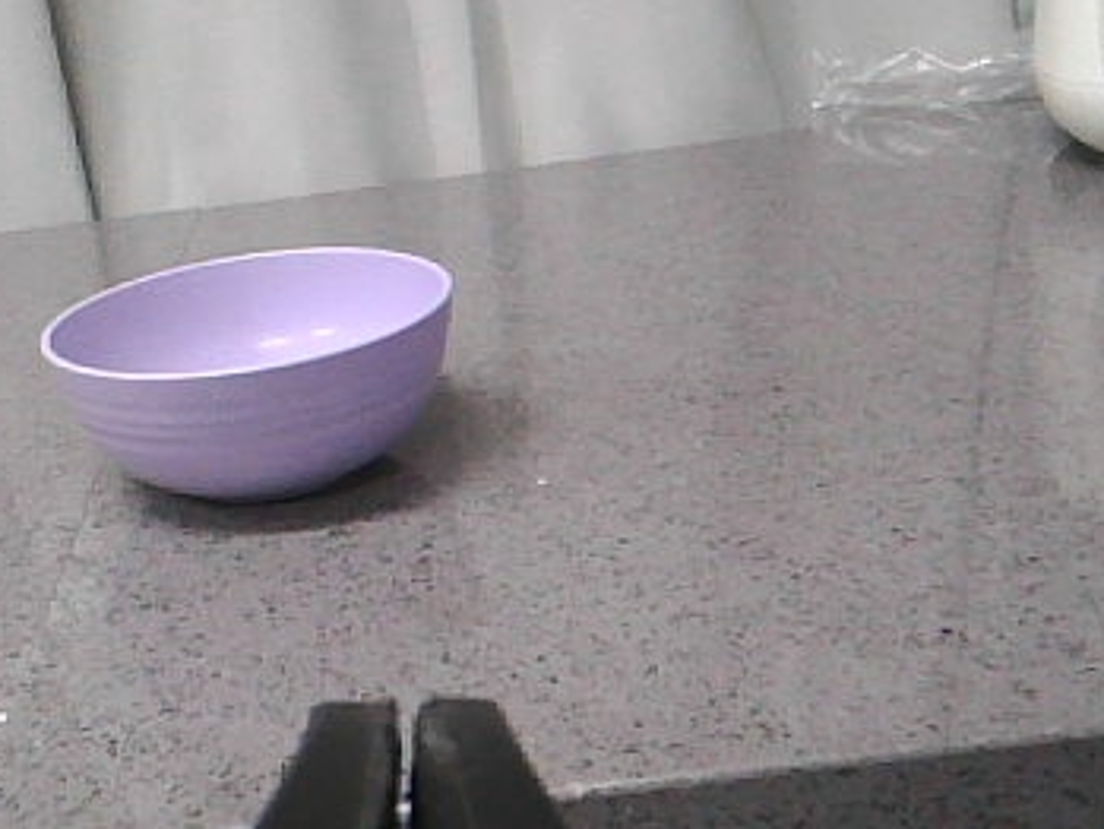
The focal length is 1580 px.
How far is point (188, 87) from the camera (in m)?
0.937
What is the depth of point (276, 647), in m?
0.417
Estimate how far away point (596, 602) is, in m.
0.421
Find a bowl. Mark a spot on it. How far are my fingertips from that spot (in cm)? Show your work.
Where the fingertips would meet: at (413, 823), depth ≈ 12.0 cm
Bowl: at (254, 378), depth ≈ 45.2 cm
Forward = object depth - fingertip depth = 45.2 - 12.0 = 33.2 cm
Right of the fingertips ≈ -4.5 cm
Down from the fingertips ≈ -4.5 cm
Distance = sqrt(forward^2 + right^2 + down^2) = sqrt(33.2^2 + (-4.5)^2 + (-4.5)^2) = 33.8 cm
